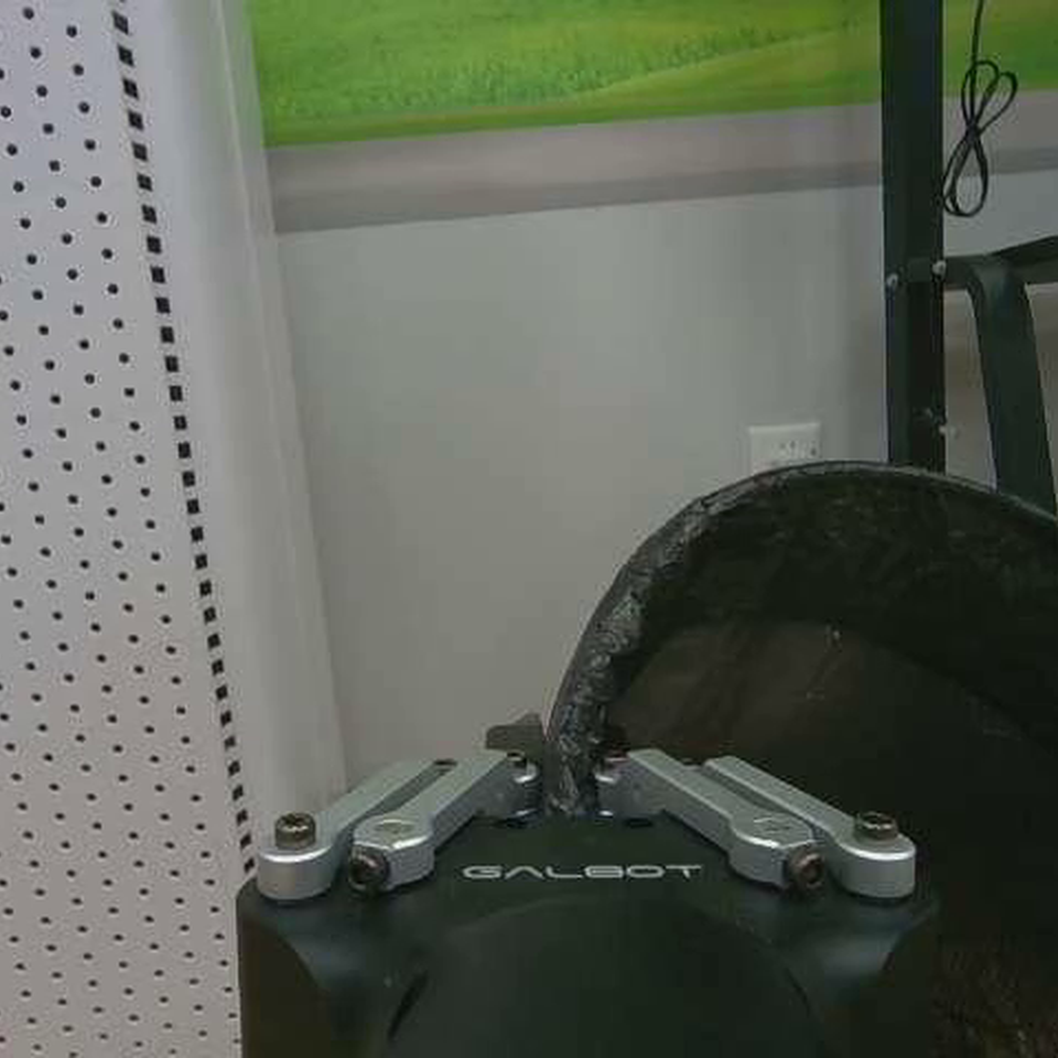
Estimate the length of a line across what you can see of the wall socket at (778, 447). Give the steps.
Real span ≈ 8.0 cm
Edge pixels: (751, 450), (821, 444)
Span in the image = sqrt((821 - 751)^2 + (450 - 444)^2) = 70 px
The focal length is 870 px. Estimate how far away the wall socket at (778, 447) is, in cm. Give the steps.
Depth = focal length * real span / span in the image = 870 * 8.0 / 70 = 99.4 cm
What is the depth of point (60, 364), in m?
0.391
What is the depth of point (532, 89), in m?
0.883
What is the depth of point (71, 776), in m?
0.427
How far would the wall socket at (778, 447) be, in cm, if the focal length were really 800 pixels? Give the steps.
Depth = focal length * real span / span in the image = 800 * 8.0 / 70 = 91.4 cm
